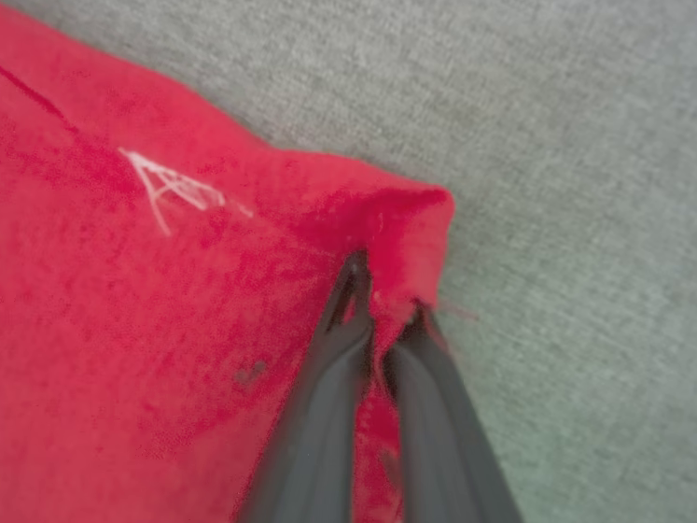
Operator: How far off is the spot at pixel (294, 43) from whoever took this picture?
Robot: Roughly 0.093 m.
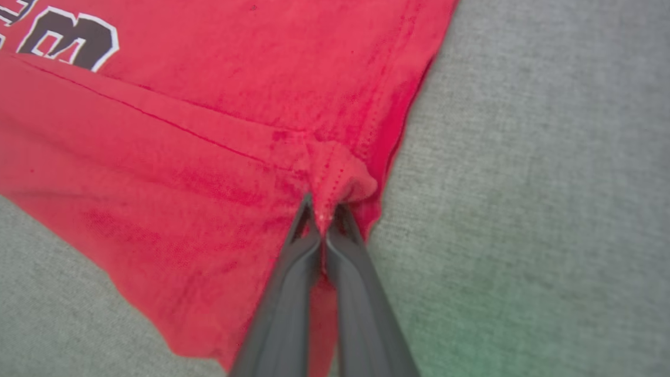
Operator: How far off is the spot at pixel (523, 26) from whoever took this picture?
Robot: Roughly 0.106 m.
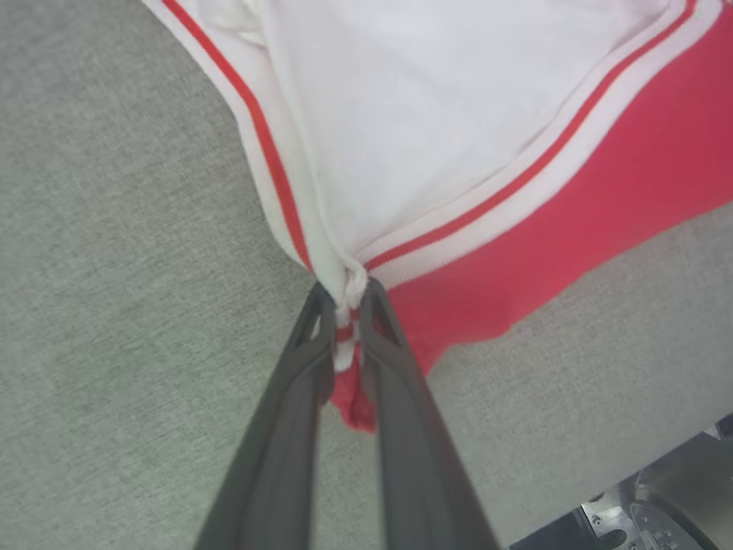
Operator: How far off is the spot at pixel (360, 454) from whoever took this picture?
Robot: Roughly 0.152 m.
